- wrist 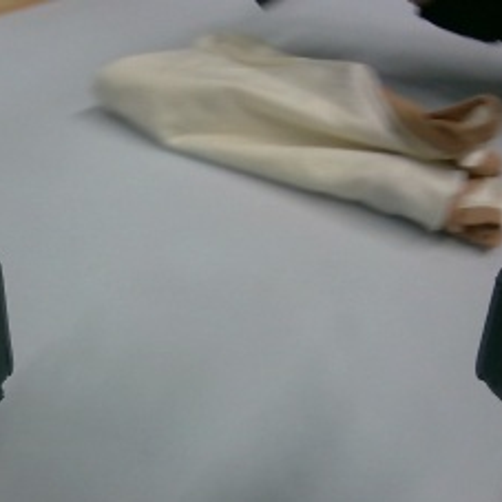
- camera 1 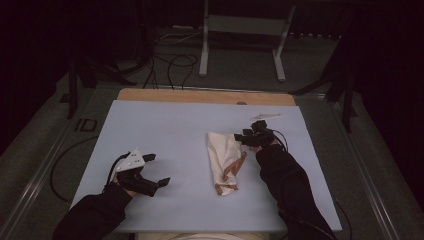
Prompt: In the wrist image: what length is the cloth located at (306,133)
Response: 22.6cm

